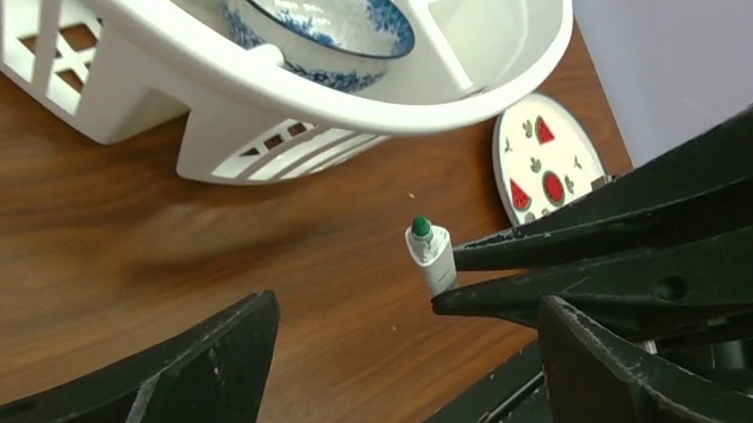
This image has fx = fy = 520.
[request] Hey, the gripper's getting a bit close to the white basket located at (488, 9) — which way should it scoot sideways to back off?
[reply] left
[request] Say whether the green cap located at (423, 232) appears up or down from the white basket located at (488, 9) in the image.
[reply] down
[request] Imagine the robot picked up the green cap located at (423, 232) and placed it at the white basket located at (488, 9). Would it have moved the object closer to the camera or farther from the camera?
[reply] farther
